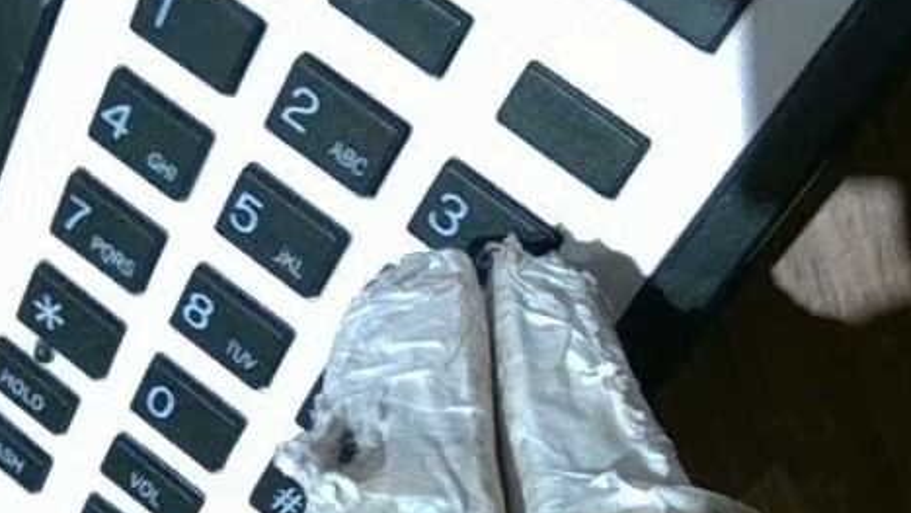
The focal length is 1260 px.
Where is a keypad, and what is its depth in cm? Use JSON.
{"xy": [328, 121], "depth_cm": 13.2}
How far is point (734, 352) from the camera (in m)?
0.165
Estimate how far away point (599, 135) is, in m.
0.120
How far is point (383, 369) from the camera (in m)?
0.104
